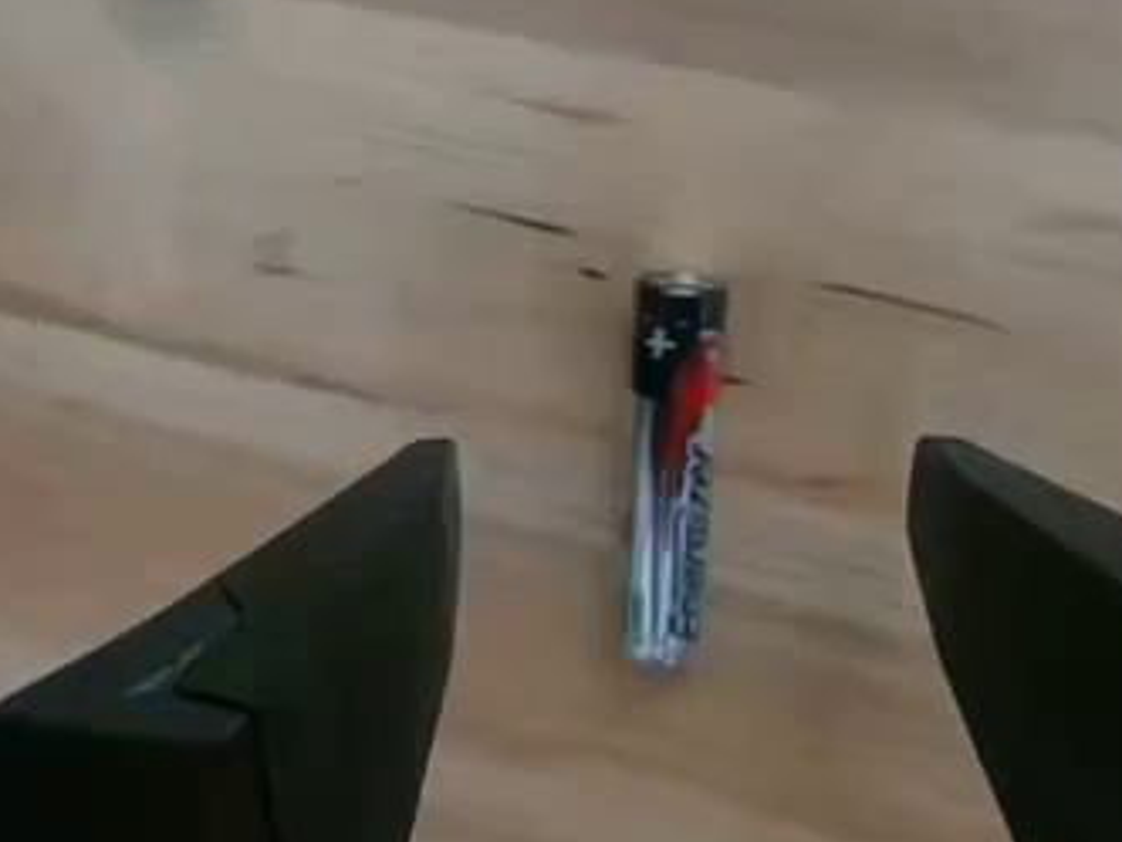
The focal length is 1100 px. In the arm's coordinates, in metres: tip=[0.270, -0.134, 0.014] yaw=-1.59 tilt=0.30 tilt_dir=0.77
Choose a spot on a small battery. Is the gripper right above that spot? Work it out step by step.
Small battery: pixel (680, 343)
Where the gripper would land: (735, 412)
Error right in the picture ≈ -0.005 m
Error up in the picture ≈ 0.010 m
Picture right, in the arm's axes = (cos(yaw), sin(yaw)) = (cos(-1.59), sin(-1.59)) = (-0.019, -1.000)
Picture up, in the arm's axes = (-sin(yaw), cos(yaw)) = (1.000, -0.019)
Move = error right × picture right + error up × picture up = -0.005 × (-0.019, -1.000) + 0.010 × (1.000, -0.019) = (0.010, 0.005) m
Target = tip + move = (0.270, -0.134) + (0.010, 0.005) = (0.280, -0.129) m
Length of the move = √(0.010² + 0.005²) = 0.011 m
Lined up (within 0.02 m)? 0.011 < 0.02, so yes
